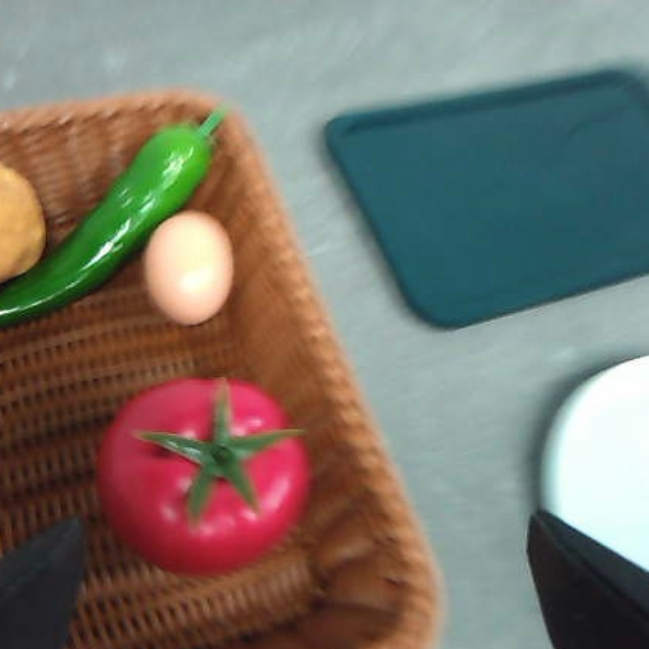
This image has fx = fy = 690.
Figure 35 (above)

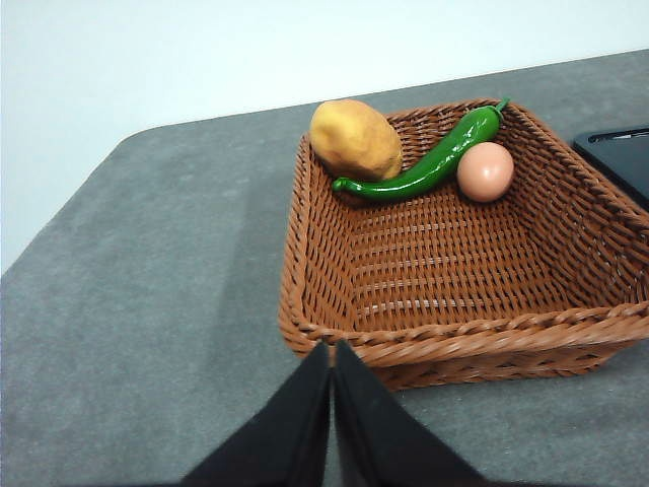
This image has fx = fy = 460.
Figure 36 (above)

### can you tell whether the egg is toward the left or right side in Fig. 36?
right

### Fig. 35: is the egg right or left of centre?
left

